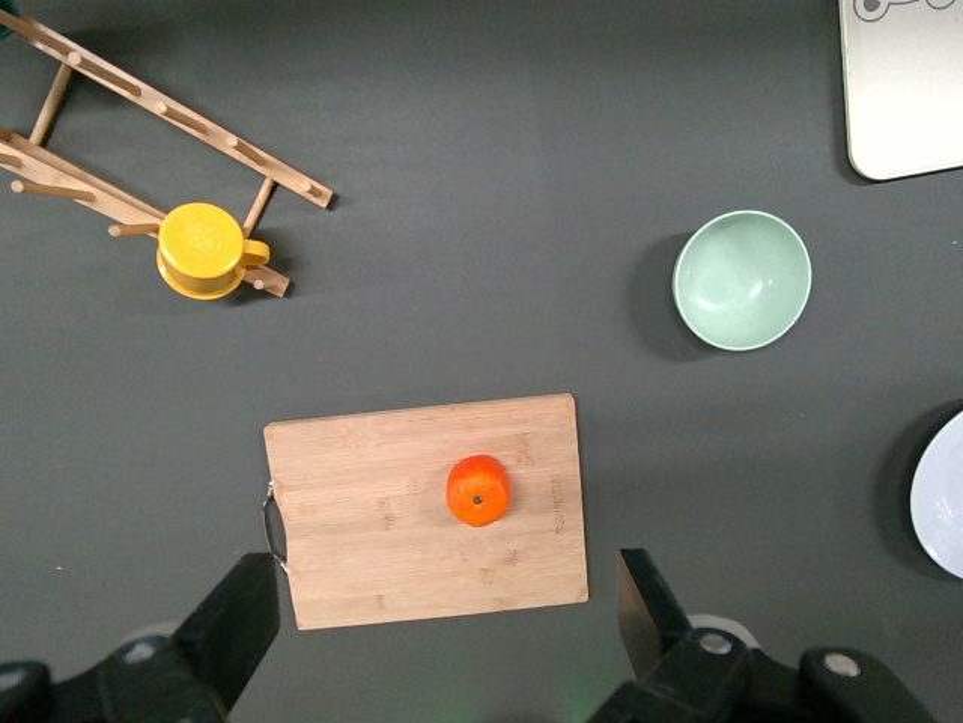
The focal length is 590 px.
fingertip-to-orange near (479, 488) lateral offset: right by 0.3 cm
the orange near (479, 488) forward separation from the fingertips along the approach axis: 40.1 cm
